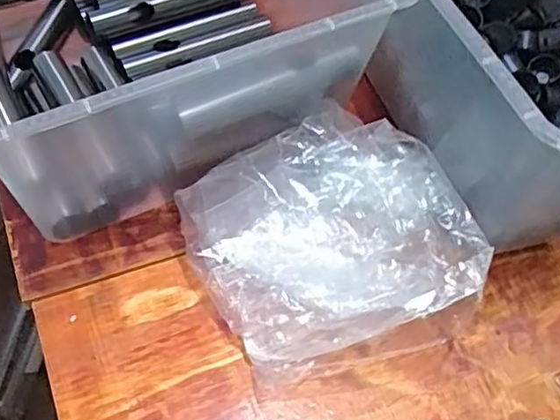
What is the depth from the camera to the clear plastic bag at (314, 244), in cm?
41.4
